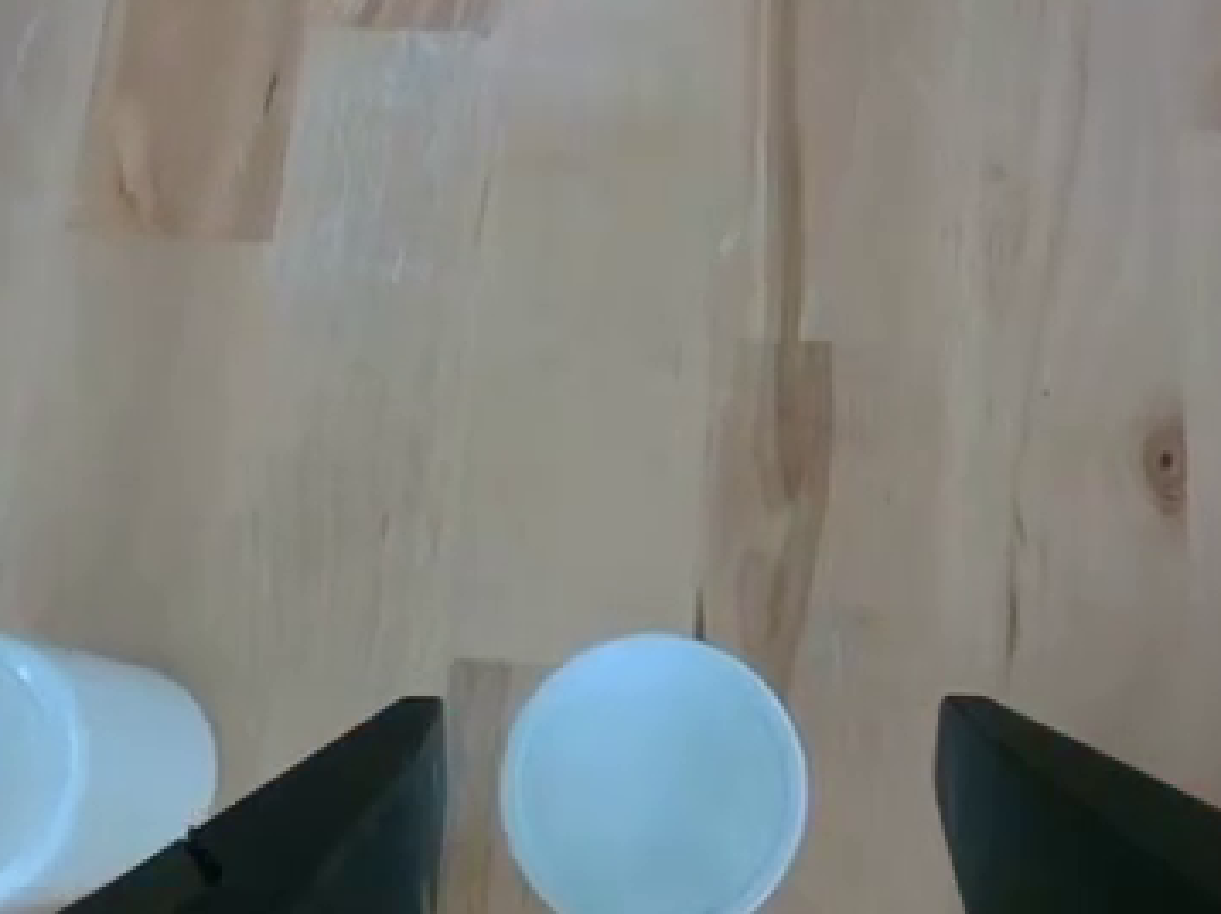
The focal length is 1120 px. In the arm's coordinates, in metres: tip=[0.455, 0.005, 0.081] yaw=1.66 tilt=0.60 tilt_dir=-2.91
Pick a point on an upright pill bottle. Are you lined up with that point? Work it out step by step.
Upright pill bottle: pixel (659, 789)
Spot straight below the gripper: (720, 764)
Offset right in the picture: about -0.007 m
Offset up in the picture: about -0.002 m
Picture right, in the arm's axes = (cos(yaw), sin(yaw)) = (cos(1.66), sin(1.66)) = (-0.089, 0.996)
Picture up, in the arm's axes = (-sin(yaw), cos(yaw)) = (-0.996, -0.089)
Move = offset right * picture right + offset up * picture up = -0.007 * (-0.089, 0.996) + (-0.002) * (-0.996, -0.089) = (0.003, -0.007) m
Goal = tip + move = (0.455, 0.005) + (0.003, -0.007) = (0.458, -0.002) m
Distance to move = sqrt(0.003^2 + (-0.007)^2) = 0.008 m
Lined up (within 0.02 m)? 0.008 < 0.02, so yes
